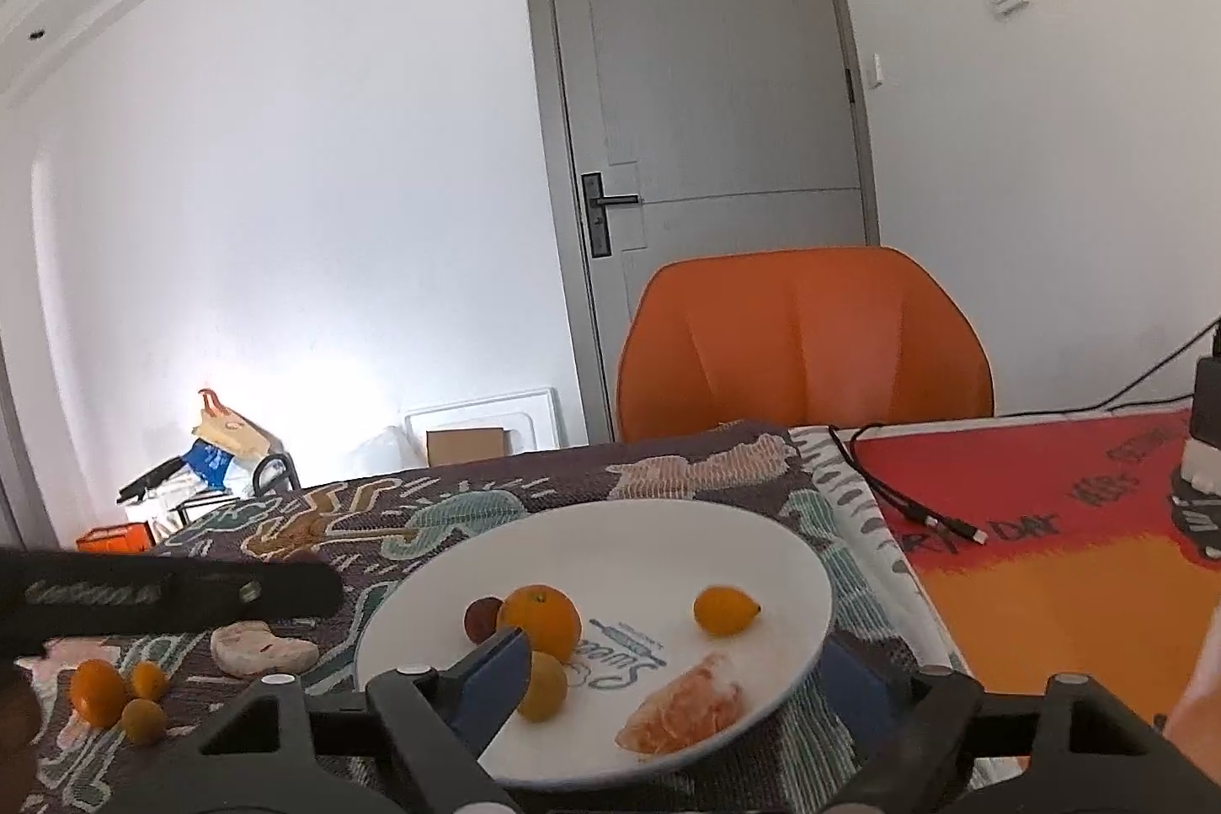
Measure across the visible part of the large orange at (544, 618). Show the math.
Real span ≈ 3.6 cm
Endpoints: (506, 598), (579, 638)
Span in pixels = √((579 − 506)² + (638 − 598)²) = 83 px
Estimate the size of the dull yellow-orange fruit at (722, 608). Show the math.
Real span ≈ 2.4 cm
Endpoints: (704, 590), (743, 629)
Span in pixels = √((743 − 704)² + (629 − 590)²) = 55 px
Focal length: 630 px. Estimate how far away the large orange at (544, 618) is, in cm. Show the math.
Distance from the camera = focal length × real span ÷ span in pixels = 630 × 3.6 ÷ 83 = 27.3 cm
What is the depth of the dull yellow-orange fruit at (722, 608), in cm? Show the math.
Distance from the camera = focal length × real span ÷ span in pixels = 630 × 2.4 ÷ 55 = 27.5 cm
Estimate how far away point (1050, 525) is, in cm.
34.8
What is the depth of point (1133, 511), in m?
0.35
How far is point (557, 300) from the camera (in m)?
1.66
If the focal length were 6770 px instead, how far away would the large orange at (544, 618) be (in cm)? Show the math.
Distance from the camera = focal length × real span ÷ span in pixels = 6770 × 3.6 ÷ 83 = 293.6 cm
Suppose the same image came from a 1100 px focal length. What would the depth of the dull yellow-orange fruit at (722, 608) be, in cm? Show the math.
Distance from the camera = focal length × real span ÷ span in pixels = 1100 × 2.4 ÷ 55 = 48.0 cm
